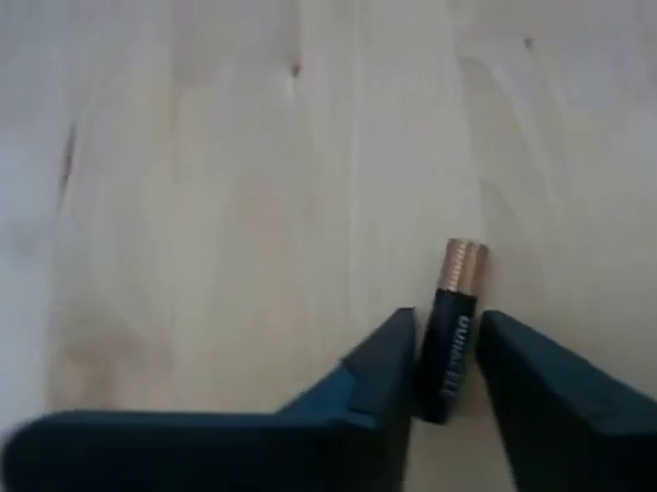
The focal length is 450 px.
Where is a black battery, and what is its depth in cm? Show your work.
Pixel: (448, 358)
Edges: (431, 422), (468, 240)
Size in the image = sqrt((468 - 431)^2 + (422 - 240)^2) = 186 px
True size ≈ 3.7 cm
Depth = focal length * true size / size in the image = 450 * 3.7 / 186 = 9.0 cm
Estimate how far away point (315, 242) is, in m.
0.105
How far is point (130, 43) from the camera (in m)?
0.133
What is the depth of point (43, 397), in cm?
12.3
